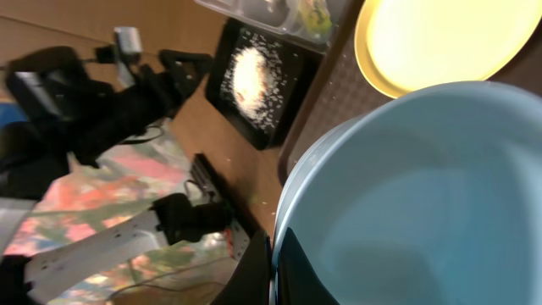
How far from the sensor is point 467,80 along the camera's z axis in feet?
0.939

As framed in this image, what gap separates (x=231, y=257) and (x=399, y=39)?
484mm

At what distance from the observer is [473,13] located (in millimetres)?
282

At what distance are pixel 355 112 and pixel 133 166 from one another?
3.106 feet

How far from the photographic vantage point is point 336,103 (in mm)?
414

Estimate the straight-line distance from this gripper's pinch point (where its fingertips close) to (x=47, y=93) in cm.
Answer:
29.9

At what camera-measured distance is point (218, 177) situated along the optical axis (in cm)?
66.2

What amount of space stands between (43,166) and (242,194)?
0.360m

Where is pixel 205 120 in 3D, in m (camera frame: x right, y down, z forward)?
(-0.166, -0.080, 0.724)

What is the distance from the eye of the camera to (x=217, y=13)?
27.06 inches

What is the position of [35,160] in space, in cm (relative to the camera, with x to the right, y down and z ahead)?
(-24.7, 1.0, 28.9)

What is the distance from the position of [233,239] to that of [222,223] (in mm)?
41

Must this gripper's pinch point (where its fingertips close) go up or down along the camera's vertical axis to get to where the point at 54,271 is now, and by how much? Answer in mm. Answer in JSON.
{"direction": "down", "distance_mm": 146}

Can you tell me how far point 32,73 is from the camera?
25.9cm

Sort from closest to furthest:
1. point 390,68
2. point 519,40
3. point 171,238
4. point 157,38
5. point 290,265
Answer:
point 290,265
point 519,40
point 390,68
point 171,238
point 157,38

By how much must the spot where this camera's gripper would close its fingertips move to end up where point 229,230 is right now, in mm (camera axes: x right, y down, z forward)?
(-82, 131, 478)

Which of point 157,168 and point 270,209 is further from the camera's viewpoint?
point 157,168

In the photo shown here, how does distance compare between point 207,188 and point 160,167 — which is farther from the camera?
point 160,167

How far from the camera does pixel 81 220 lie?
1.098 metres

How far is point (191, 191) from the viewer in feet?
2.215

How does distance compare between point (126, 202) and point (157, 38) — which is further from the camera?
point (126, 202)

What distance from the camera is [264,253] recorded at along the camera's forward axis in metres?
0.074

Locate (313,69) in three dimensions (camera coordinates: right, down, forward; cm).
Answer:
(7.1, -12.8, 43.2)

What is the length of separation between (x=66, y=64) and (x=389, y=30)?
0.372 meters

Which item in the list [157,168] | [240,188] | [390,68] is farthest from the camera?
[157,168]

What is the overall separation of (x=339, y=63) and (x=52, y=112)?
367 millimetres

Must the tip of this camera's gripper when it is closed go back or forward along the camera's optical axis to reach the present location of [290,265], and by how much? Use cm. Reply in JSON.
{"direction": "back", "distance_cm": 2.8}
